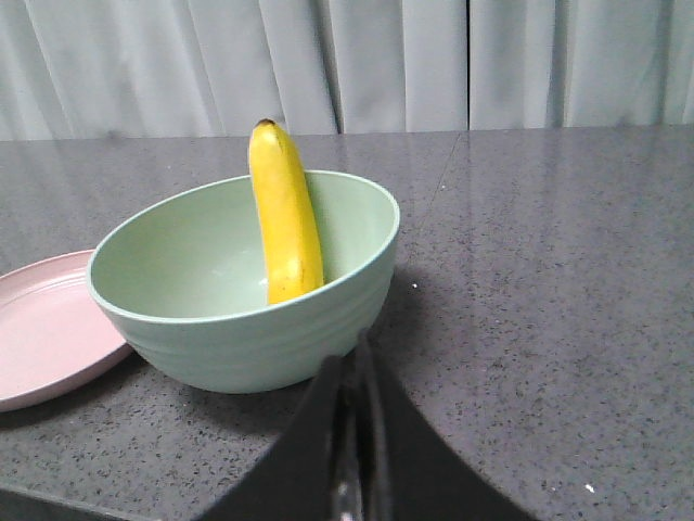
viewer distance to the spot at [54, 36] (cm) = 89.3
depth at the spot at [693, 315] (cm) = 36.6
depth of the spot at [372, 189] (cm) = 38.4
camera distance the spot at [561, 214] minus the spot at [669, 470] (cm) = 24.7
